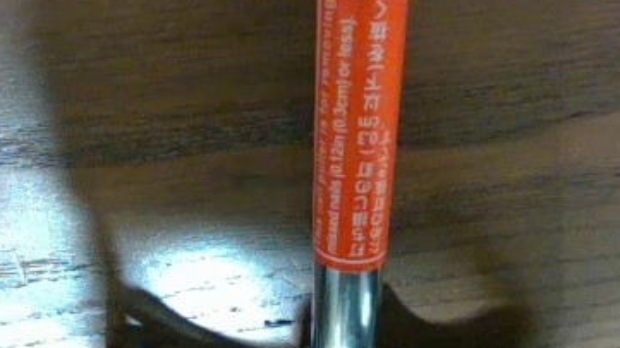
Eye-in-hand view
Checking: how far is the spot at column 81, row 258 from my camera right now?
8.1 cm
How far away from the viewer does the spot at column 66, row 252 sit?
8.0 cm
Give me the depth of the spot at column 390, row 96.
6.9 cm
camera to the spot at column 122, row 110 distance pls
7.2 cm
Compute the depth of the spot at column 437, row 131 in camera coordinates.
7.9 cm
